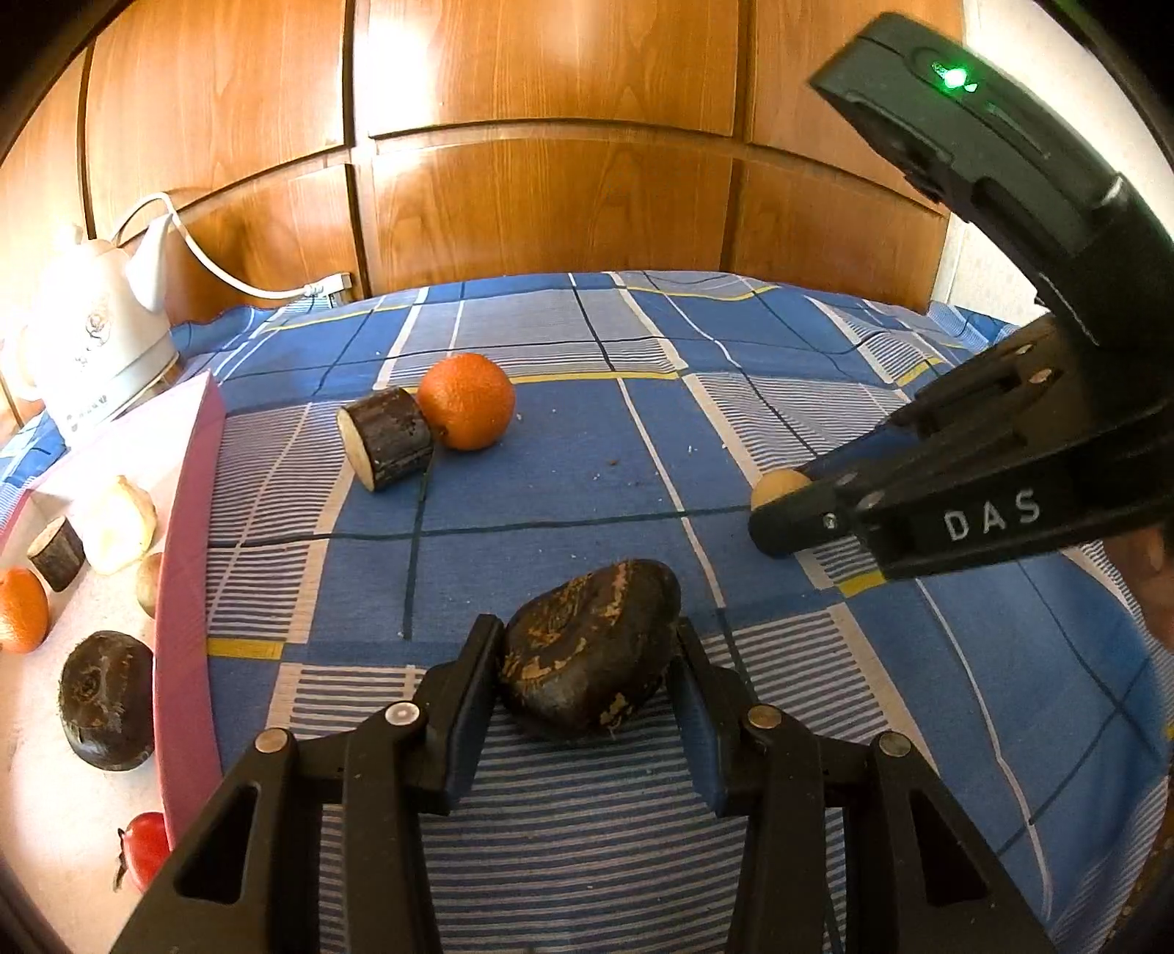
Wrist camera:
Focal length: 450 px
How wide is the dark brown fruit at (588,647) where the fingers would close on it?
4.1 cm

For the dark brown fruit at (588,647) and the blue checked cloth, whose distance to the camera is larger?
the blue checked cloth

